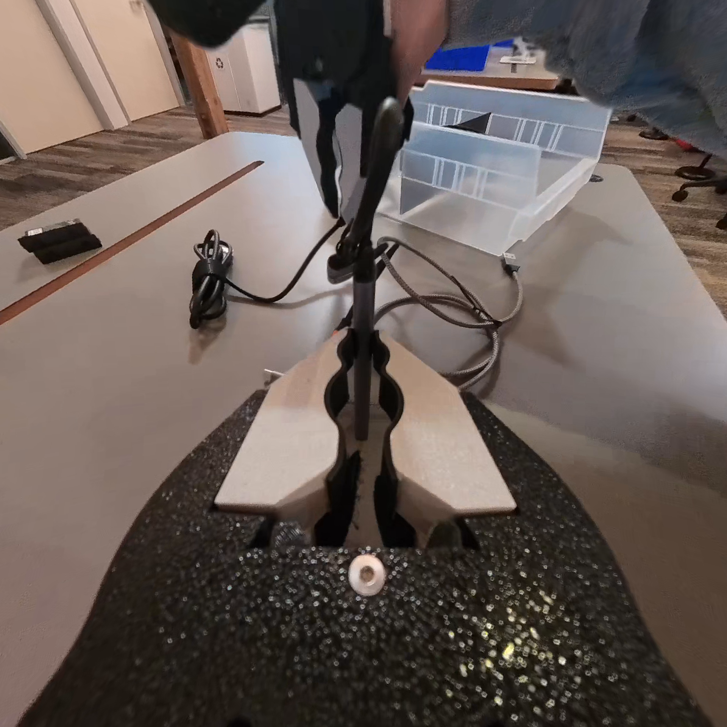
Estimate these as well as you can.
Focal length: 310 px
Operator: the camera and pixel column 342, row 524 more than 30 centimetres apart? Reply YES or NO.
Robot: NO
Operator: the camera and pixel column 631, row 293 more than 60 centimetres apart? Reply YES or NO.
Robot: NO
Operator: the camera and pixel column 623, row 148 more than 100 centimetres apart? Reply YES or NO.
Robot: YES
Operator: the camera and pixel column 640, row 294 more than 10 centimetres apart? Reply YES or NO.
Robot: YES
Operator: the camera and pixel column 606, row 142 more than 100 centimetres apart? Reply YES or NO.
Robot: YES
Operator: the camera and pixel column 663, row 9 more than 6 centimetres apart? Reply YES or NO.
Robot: YES
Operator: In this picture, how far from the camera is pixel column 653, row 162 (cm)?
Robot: About 251.0 centimetres from the camera.
